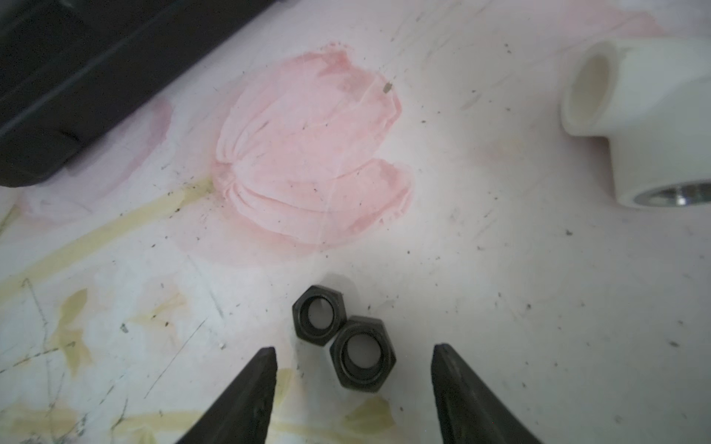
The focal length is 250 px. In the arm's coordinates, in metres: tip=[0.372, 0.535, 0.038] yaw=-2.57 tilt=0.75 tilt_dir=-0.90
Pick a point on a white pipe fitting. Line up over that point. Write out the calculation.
White pipe fitting: at (638, 90)
Going straight down, the gripper lands at: (355, 353)
Error right in the image: about 0.113 m
Error up in the image: about 0.096 m
Image right, in the arm's axes = (cos(yaw), sin(yaw)) = (cos(-2.57), sin(-2.57)) = (-0.841, -0.541)
Image up, in the arm's axes = (-sin(yaw), cos(yaw)) = (0.541, -0.841)
Move = error right * image right + error up * image up = 0.113 * (-0.841, -0.541) + 0.096 * (0.541, -0.841) = (-0.043, -0.142) m
Target = tip + move = (0.372, 0.535) + (-0.043, -0.142) = (0.329, 0.393) m
Length of the move = sqrt((-0.043)^2 + (-0.142)^2) = 0.148 m
Lined up before the move (within 0.02 m)? 0.148 >= 0.02, so no
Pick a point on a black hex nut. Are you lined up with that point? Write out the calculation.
Black hex nut: at (364, 380)
Going straight down, the gripper lands at: (355, 353)
Error right in the image: about 0.004 m
Error up in the image: about -0.007 m
Image right, in the arm's axes = (cos(yaw), sin(yaw)) = (cos(-2.57), sin(-2.57)) = (-0.841, -0.541)
Image up, in the arm's axes = (-sin(yaw), cos(yaw)) = (0.541, -0.841)
Move = error right * image right + error up * image up = 0.004 * (-0.841, -0.541) + (-0.007) * (0.541, -0.841) = (-0.007, 0.004) m
Target = tip + move = (0.372, 0.535) + (-0.007, 0.004) = (0.365, 0.539) m
Length of the move = sqrt((-0.007)^2 + 0.004^2) = 0.008 m
Lined up (within 0.02 m)? 0.008 < 0.02, so yes
